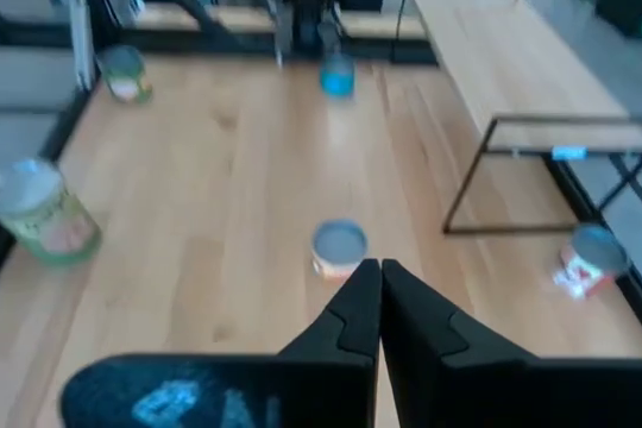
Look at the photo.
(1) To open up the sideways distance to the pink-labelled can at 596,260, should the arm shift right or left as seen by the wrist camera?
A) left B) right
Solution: A
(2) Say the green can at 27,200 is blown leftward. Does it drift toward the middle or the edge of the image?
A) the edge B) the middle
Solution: A
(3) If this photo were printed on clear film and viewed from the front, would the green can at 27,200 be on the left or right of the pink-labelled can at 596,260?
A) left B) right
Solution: A
